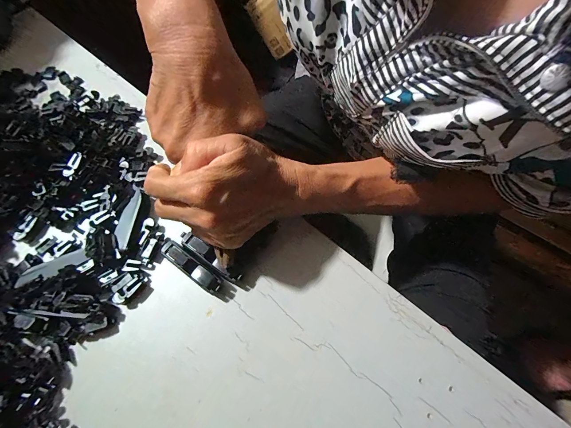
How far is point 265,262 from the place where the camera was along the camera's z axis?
0.862 feet

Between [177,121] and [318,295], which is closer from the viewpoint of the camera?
[177,121]

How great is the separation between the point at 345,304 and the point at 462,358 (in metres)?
0.100

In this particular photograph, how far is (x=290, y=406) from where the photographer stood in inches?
8.70

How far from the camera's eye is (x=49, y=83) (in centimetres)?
37.3

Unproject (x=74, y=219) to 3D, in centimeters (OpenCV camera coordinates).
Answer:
(-20.8, 0.5, 27.8)

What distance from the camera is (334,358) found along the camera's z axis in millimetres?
232

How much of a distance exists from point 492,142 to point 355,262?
0.142 meters

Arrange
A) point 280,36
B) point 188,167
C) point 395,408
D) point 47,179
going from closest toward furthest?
point 188,167 → point 395,408 → point 47,179 → point 280,36

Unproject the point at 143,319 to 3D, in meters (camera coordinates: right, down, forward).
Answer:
(-0.126, 0.094, 0.251)

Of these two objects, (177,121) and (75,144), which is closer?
(177,121)

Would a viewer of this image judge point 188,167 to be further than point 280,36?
No

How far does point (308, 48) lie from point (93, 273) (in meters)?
0.268

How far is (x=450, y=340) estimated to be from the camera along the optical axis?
0.235m

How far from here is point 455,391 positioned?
0.219 meters

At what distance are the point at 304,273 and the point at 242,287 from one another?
0.058m

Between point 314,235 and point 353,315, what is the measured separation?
79 millimetres

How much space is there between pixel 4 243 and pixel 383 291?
0.363 m

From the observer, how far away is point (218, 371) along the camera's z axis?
233 millimetres

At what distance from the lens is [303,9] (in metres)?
0.204

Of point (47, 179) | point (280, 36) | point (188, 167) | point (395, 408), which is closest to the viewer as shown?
point (188, 167)

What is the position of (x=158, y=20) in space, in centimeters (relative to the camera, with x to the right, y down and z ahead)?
(-8.1, -12.4, 18.0)

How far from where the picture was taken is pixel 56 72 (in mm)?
377
